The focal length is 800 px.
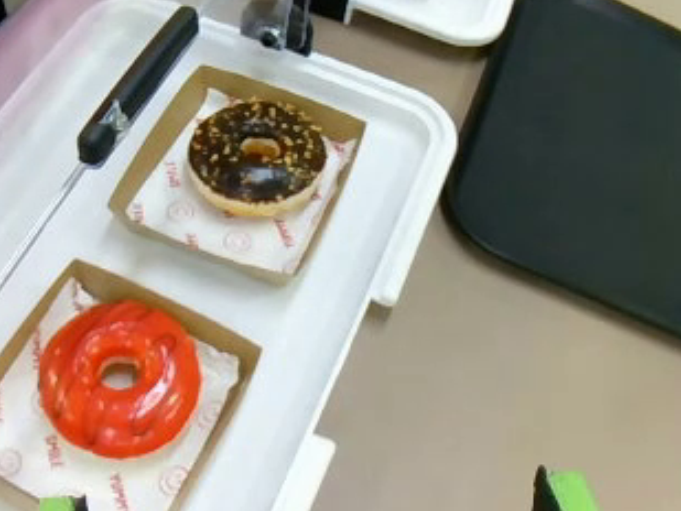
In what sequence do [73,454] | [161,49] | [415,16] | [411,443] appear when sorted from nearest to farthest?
[161,49]
[73,454]
[411,443]
[415,16]

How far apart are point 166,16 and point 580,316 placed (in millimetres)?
340

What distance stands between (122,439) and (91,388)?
0.034 m

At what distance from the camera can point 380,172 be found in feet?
1.869

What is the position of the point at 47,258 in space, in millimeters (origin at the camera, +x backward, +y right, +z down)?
(-493, -189, 2)

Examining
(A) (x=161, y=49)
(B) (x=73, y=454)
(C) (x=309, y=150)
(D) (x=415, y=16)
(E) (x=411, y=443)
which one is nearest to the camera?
(A) (x=161, y=49)

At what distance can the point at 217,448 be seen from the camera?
44.0cm

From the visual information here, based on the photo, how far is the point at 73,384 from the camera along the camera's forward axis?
0.412 metres

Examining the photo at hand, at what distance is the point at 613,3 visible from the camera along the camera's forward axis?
72.6cm

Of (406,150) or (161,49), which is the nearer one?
(161,49)

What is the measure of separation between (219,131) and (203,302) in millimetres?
120

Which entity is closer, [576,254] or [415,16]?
[576,254]

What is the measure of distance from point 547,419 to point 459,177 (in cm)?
18.8

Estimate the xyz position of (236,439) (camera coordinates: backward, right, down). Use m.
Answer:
(-0.450, -0.059, 0.106)

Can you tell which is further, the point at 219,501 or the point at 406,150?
the point at 406,150

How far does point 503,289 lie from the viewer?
1.772 feet

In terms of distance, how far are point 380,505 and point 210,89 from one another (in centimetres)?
31.8

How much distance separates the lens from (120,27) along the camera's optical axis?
37.9 cm

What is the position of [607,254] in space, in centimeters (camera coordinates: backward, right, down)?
(-57.3, 19.9, -0.1)

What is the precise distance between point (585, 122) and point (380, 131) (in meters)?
0.185

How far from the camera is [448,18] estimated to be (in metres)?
0.668

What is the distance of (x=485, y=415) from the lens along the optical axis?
49.0cm

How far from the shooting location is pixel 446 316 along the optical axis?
0.523 m
